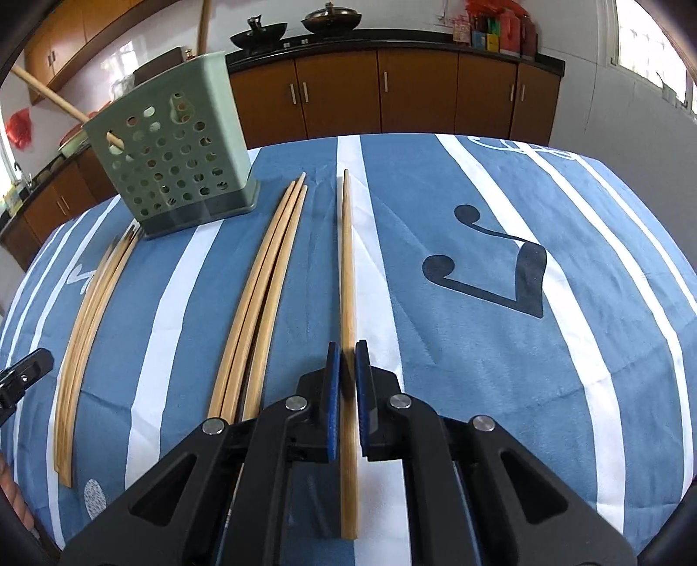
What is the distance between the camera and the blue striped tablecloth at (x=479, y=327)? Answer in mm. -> 134
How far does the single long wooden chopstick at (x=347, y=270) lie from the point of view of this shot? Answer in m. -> 0.163
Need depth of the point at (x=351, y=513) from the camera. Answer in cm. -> 8.0
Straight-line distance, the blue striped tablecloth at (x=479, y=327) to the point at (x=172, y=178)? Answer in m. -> 0.252
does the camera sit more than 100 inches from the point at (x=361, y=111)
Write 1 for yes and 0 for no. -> 0
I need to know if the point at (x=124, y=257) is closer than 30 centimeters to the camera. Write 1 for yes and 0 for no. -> 1
